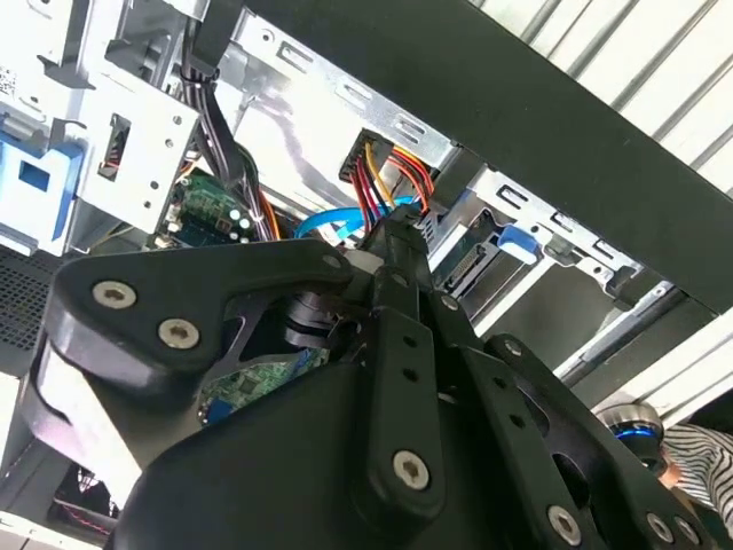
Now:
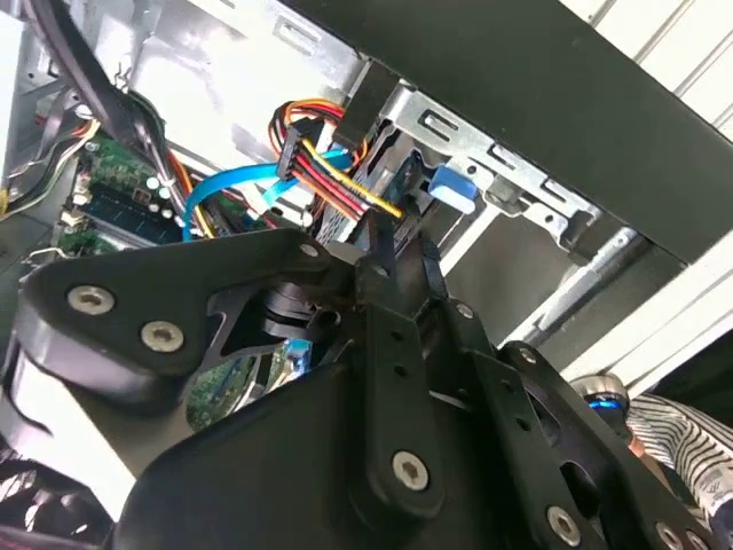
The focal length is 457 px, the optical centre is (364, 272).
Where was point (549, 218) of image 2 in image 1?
[597, 269]
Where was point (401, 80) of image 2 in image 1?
[485, 163]
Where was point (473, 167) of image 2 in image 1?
[536, 227]
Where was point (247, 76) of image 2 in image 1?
[324, 124]
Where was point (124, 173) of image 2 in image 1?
[210, 205]
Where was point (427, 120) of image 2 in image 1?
[504, 193]
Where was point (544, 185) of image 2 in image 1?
[596, 245]
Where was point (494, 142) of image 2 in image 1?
[556, 211]
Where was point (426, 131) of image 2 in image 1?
[501, 200]
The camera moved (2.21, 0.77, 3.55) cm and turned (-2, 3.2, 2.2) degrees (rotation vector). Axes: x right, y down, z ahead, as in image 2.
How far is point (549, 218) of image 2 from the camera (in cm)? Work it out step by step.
Match in image 1: (597, 269)
Lens distortion: small
Corrected for the turn = (597, 269) rotated by (2, -3.2, -2.2) degrees = (565, 245)
Disparity in y = 245 - 218 = 27 px
Pixels from centre = 245 - 272 = -27 px
Depth = (focal length * move down - pixels from centre * move ahead) / disparity = (457 * 0.77 - (-27) * 3.55) / 27 = (351.89 - (-95.85)) / 27 = 447.74 / 27 = 16.6 cm
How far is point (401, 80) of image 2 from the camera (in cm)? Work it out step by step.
Match in image 1: (485, 163)
Lens distortion: small
Corrected for the turn = (485, 163) rotated by (2, -3.2, -2.2) degrees = (454, 143)
Disparity in y = 143 - 80 = 63 px
Pixels from centre = 143 - 272 = -129 px
Depth = (focal length * move down - pixels from centre * move ahead) / disparity = (457 * 0.77 - (-129) * 3.55) / 63 = (351.89 - (-457.95)) / 63 = 809.84 / 63 = 12.9 cm
